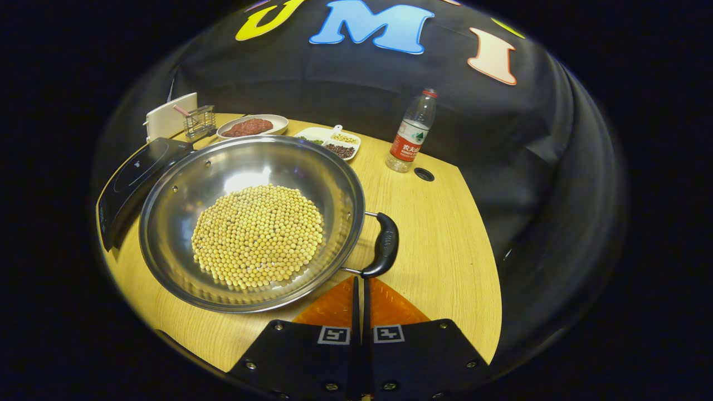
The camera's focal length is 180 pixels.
The pot at pixel 251,223 is how far from the camera?
[A] 12.5 centimetres
[B] 18.7 centimetres
B
Which is nearer in depth, the spot at 366,163 or the spot at 449,230?
[A] the spot at 449,230
[B] the spot at 366,163
A
For this image, determine the depth of the spot at 235,141.
[A] 96.3 centimetres
[B] 44.7 centimetres
[C] 20.8 centimetres
C
What distance is there between the wooden table at pixel 445,239 and the pot at pixel 251,223?
[A] 19.2 centimetres
[B] 13.0 centimetres
[C] 28.3 centimetres
[D] 41.8 centimetres
C
